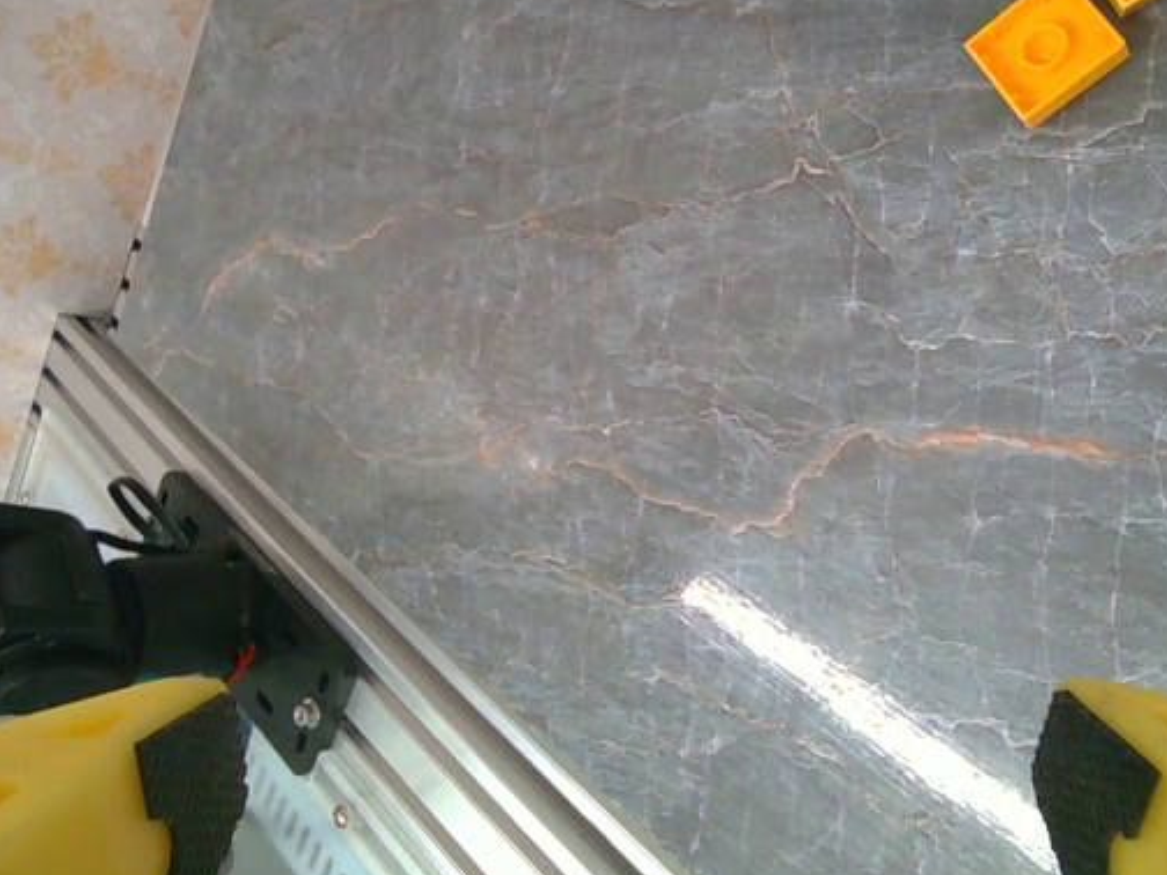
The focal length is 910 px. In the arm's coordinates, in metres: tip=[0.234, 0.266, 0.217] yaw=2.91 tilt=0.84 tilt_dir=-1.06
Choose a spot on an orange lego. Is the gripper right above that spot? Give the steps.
Orange lego: at (1050, 45)
Where the gripper would land: (1071, 577)
Gap right in the picture ≈ 0.006 m (as if seen from straight overhead; perspective puts the point's pixel left of the landing spot)
Gap up in the picture ≈ 0.152 m
Picture right, in the arm's axes = (cos(yaw), sin(yaw)) = (cos(2.91), sin(2.91)) = (-0.973, 0.230)
Picture up, in the arm's axes = (-sin(yaw), cos(yaw)) = (-0.230, -0.973)
Move = gap right × picture right + gap up × picture up = 0.006 × (-0.973, 0.230) + 0.152 × (-0.230, -0.973) = (-0.041, -0.147) m
Target = tip + move = (0.234, 0.266) + (-0.041, -0.147) = (0.193, 0.119) m
Distance to move = √((-0.041)² + (-0.147)²) = 0.153 m
Lined up (within 0.02 m)? 0.153 ≥ 0.02, so no
